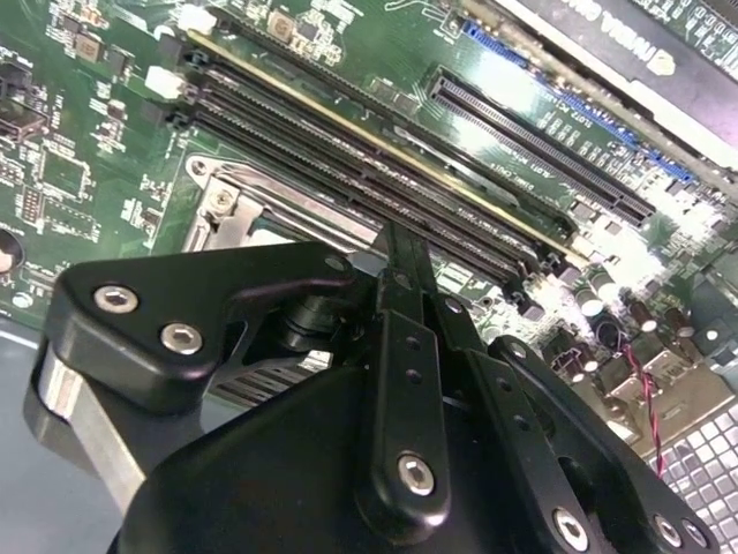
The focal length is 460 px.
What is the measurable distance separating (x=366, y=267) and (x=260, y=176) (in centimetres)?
6.3

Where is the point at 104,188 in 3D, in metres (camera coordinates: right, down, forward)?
(-0.102, -0.033, 0.176)

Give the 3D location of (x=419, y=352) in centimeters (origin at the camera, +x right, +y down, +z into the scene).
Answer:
(1.1, 1.6, 9.3)

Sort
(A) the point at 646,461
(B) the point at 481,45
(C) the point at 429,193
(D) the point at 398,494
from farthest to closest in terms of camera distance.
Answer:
(A) the point at 646,461 > (C) the point at 429,193 > (B) the point at 481,45 > (D) the point at 398,494

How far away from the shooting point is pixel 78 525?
173 millimetres

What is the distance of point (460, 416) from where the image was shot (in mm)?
93

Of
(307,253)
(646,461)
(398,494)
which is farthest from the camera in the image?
(646,461)

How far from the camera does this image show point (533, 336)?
8.08 inches

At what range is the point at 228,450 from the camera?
6.3 centimetres

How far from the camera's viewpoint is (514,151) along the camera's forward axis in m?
0.160

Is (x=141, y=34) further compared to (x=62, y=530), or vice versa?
(x=62, y=530)

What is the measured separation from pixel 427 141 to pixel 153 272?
0.101m

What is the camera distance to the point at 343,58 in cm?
14.7

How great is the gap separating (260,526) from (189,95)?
12.9cm

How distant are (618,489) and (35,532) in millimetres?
194

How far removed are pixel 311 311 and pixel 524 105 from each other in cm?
10.1

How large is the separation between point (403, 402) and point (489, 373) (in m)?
0.028

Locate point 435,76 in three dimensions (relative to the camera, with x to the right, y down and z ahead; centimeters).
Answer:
(2.2, -6.2, 14.4)

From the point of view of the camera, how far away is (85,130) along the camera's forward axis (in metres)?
0.164

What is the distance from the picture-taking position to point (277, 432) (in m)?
0.070

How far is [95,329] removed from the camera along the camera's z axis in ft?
0.220

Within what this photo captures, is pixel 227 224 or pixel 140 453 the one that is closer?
pixel 140 453

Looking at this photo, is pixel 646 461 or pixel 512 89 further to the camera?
pixel 646 461
